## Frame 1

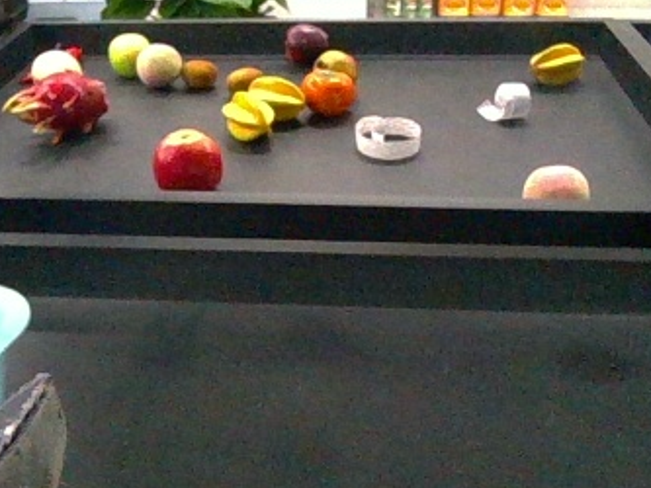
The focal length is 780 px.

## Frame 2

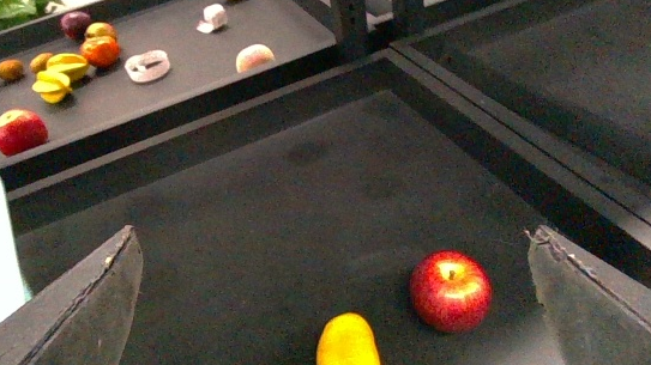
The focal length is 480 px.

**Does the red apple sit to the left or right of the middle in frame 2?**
Right.

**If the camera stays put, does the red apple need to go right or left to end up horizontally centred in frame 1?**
Right.

